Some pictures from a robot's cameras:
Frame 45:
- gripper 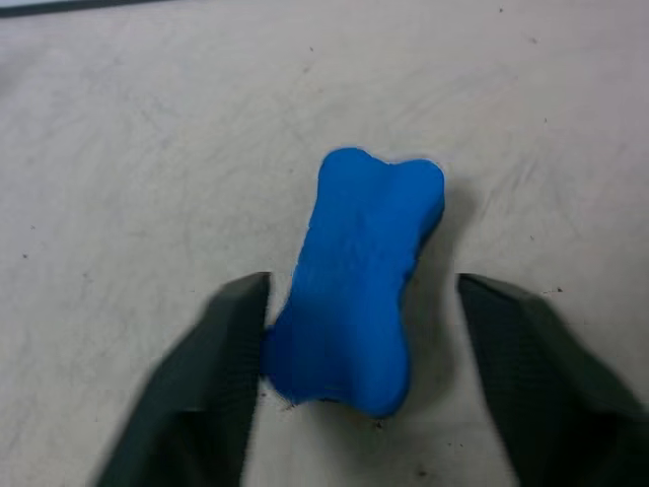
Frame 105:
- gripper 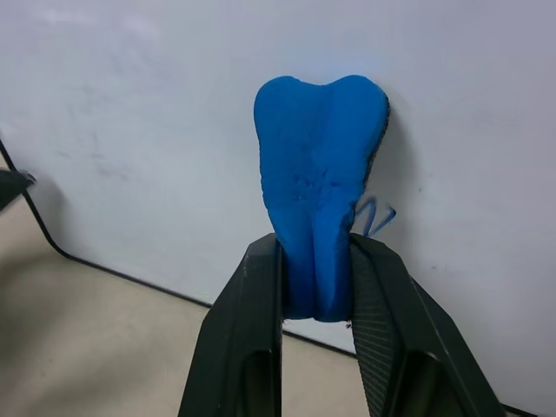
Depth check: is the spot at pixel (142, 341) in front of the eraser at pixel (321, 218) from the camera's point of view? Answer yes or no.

no

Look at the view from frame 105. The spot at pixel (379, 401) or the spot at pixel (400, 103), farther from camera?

The spot at pixel (400, 103) is the more distant one.

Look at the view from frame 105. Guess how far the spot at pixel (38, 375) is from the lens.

About 6.9in.

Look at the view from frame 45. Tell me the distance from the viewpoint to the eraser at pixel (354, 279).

Looks like 3.9in.

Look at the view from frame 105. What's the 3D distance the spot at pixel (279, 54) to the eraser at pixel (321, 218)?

roughly 2.0in

